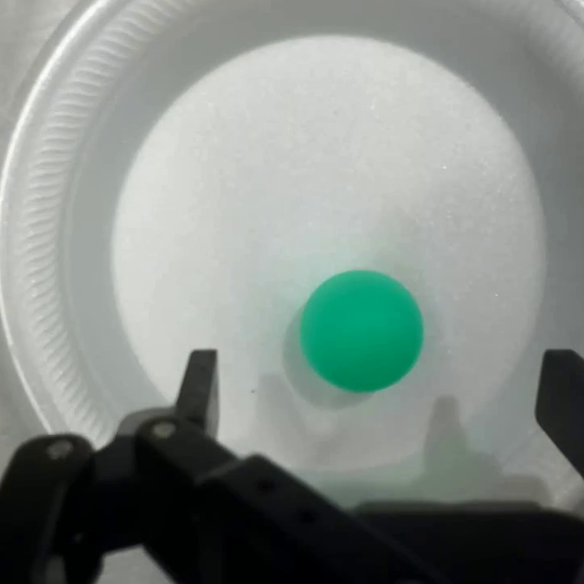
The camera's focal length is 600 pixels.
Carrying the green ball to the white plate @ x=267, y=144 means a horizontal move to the left in the frame.
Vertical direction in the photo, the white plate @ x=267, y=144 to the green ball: down.
